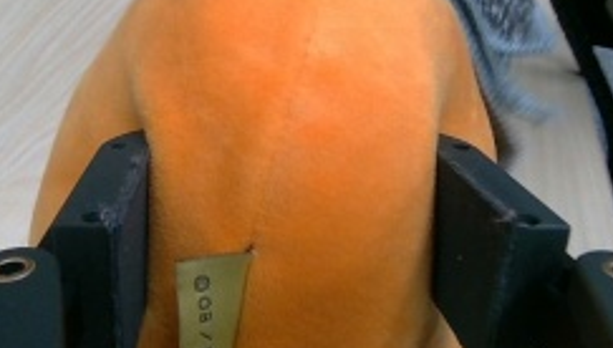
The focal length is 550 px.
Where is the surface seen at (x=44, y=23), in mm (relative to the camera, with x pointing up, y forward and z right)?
(90, 305, -157)

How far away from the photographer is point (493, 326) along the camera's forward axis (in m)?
0.076

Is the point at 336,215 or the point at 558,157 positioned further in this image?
the point at 558,157

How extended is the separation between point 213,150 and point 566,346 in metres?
0.051

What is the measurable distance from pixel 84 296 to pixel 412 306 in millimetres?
49

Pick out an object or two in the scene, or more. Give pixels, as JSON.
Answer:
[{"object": "orange plush", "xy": [293, 122]}]

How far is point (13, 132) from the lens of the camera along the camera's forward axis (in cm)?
24.0

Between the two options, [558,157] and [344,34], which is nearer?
[344,34]

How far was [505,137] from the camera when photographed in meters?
0.287

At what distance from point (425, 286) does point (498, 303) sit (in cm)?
1.6

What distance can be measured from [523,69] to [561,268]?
0.288 m

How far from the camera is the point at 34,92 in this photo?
26.2cm

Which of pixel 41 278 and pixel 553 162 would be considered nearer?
pixel 41 278

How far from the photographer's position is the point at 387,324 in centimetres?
8.4

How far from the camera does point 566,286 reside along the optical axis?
7.4 cm

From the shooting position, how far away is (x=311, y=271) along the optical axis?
3.12 inches

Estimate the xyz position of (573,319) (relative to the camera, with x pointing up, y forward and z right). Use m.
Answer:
(-0.017, 0.070, 0.031)

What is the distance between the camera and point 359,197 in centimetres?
7.9
